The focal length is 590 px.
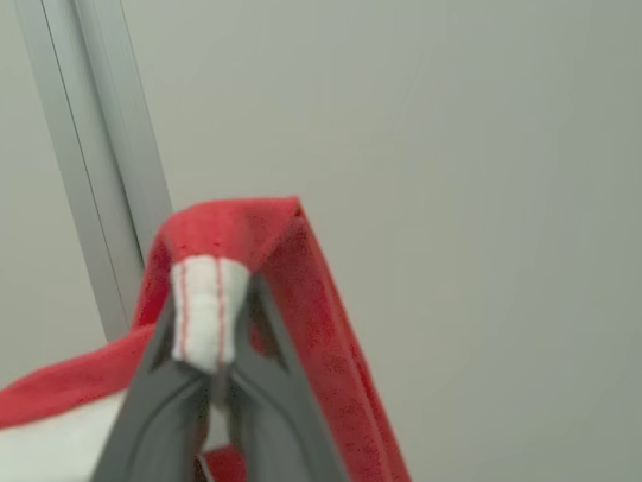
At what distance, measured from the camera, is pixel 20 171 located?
0.379 metres

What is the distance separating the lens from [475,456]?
0.394 m

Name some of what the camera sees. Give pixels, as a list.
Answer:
- garment (326, 327)

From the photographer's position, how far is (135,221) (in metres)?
0.380

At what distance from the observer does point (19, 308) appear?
0.391 meters

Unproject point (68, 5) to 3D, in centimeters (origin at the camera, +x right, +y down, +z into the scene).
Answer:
(-16.7, -15.8, 36.4)

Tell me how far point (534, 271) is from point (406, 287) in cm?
7.6

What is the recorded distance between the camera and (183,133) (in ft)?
1.211

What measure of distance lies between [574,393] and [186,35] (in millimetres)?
333

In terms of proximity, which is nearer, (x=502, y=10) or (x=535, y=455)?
(x=502, y=10)

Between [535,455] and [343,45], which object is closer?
[343,45]

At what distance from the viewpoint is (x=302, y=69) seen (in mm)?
363

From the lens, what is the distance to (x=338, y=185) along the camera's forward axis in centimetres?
37.1

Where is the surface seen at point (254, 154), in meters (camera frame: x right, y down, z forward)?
(-0.043, -0.056, 0.370)

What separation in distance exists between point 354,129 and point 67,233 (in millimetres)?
207

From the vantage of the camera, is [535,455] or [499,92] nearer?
[499,92]

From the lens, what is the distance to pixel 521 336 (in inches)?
15.04

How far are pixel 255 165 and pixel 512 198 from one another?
0.157 m
